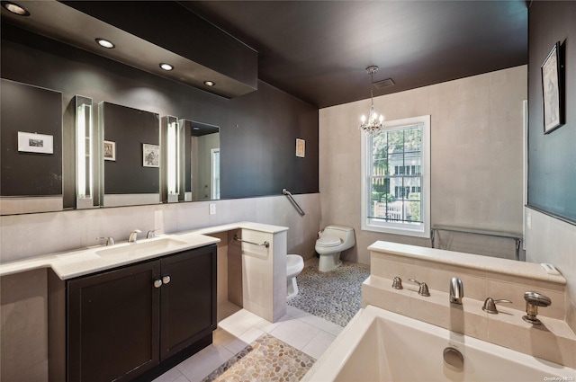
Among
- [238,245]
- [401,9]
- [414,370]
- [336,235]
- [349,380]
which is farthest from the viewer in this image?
[336,235]

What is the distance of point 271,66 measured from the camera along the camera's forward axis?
2678 mm

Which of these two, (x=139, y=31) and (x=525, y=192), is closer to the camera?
(x=139, y=31)

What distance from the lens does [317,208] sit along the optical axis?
4156mm

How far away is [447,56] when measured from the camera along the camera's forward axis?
2.47 metres

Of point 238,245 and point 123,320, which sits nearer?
point 123,320

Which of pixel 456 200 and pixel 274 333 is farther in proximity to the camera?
pixel 456 200

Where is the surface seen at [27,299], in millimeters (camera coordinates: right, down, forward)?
(-1622, 678, 1467)

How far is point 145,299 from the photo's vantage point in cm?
154

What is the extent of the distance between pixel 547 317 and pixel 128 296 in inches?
87.5

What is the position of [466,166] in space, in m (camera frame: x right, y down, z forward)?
(2.25, -0.31, 2.97)

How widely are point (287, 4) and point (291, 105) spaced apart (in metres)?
1.88

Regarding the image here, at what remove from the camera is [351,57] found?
8.19ft

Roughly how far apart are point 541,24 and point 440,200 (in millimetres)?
2081

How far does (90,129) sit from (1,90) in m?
0.44

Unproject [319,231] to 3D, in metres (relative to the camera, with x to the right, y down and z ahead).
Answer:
(0.56, 0.71, 4.11)

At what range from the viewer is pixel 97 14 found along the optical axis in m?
1.38

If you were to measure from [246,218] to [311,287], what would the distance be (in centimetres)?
120

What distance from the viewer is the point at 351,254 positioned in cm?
388

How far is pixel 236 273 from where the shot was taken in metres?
2.55

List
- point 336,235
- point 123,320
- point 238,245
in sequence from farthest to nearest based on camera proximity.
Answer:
point 336,235 → point 238,245 → point 123,320

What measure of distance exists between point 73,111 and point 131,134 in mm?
370

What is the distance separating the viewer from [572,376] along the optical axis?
0.93m
